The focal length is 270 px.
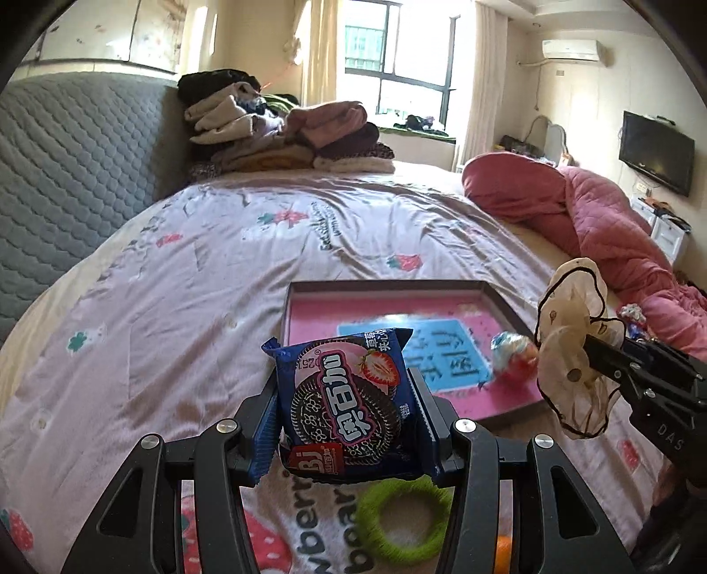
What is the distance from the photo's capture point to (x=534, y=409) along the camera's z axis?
214 mm

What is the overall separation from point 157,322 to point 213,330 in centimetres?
9.3

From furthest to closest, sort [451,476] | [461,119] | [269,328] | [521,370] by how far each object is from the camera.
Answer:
[461,119], [269,328], [521,370], [451,476]

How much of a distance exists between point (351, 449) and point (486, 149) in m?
3.266

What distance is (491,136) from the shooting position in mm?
2303

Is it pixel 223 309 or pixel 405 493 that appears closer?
pixel 405 493

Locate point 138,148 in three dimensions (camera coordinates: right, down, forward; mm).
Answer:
(-745, -549, 630)

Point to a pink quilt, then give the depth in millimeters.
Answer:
[575, 208], 605 millimeters

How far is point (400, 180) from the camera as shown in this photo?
3.357ft

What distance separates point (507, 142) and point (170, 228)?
3381 mm

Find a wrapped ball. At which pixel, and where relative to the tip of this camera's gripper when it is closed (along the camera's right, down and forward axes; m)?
(515, 360), offset (0.172, 0.025, 0.110)

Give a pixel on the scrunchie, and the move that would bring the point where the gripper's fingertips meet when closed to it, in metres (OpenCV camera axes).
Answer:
(570,349), offset (0.118, -0.010, -0.022)

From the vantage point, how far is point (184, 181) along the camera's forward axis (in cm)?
96.3

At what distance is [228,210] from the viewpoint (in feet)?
1.997

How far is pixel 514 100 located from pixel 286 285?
3.563m

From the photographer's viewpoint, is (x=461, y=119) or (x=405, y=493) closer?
(x=405, y=493)

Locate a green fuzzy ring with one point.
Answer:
(402,526)

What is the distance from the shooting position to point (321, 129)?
1.016 metres

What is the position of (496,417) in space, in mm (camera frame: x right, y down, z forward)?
(129, 100, 200)

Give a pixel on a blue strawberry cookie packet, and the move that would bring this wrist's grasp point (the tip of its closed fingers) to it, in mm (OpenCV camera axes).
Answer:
(349,424), offset (0, 7, -42)

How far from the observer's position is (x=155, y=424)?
0.192 m

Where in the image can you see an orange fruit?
[502,552]

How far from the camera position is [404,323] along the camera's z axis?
13.47 inches
